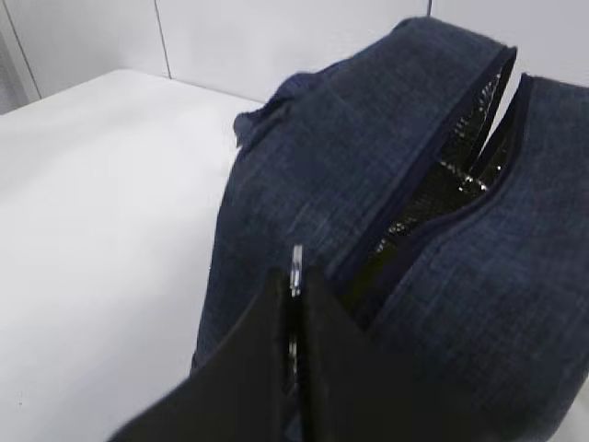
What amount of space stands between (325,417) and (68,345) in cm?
32.5

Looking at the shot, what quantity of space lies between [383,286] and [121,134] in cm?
54.1

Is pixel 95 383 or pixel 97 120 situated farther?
pixel 97 120

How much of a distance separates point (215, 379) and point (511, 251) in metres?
0.102

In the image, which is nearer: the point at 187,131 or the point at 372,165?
the point at 372,165

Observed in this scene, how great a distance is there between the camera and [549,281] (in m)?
0.129

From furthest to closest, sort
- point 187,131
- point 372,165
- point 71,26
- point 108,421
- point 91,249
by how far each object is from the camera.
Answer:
1. point 71,26
2. point 187,131
3. point 91,249
4. point 108,421
5. point 372,165

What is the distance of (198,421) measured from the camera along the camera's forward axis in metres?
0.060

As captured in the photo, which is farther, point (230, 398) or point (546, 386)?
point (546, 386)

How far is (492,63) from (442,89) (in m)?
0.034

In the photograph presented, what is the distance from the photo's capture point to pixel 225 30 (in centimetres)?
62.9

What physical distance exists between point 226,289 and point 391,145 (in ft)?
0.263

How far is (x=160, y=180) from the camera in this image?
50.1 cm

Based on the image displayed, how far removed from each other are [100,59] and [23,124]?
0.241 metres

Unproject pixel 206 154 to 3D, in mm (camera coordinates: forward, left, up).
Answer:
(540, 108, 60)

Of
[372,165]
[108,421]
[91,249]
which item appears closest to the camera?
[372,165]

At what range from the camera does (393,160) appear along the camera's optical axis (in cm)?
15.7

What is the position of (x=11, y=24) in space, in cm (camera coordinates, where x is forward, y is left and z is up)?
(93.6, 58.8, 37.1)

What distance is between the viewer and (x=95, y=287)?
0.372 meters

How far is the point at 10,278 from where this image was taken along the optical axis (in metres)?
0.389

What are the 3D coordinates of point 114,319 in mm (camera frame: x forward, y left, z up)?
(345, 138, -87)

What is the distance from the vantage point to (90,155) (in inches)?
22.01

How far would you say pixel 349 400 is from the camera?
0.214ft
